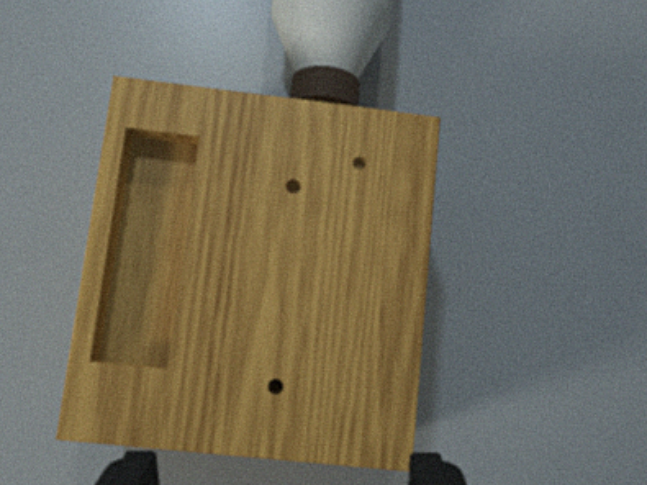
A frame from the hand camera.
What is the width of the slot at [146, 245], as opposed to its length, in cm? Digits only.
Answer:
2.6
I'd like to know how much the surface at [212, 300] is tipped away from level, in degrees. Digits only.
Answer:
0
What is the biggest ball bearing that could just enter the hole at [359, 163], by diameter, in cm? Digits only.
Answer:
0.5
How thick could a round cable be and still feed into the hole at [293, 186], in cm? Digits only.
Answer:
0.5
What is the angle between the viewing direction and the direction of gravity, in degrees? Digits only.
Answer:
11
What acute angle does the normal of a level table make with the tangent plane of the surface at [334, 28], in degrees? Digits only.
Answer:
63
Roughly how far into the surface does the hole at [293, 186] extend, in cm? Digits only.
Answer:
0.4
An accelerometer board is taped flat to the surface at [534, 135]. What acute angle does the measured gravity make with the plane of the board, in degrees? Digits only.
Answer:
90
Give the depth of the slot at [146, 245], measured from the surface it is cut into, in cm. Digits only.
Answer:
0.9
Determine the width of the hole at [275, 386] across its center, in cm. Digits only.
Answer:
0.5
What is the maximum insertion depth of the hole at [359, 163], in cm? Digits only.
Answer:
0.3
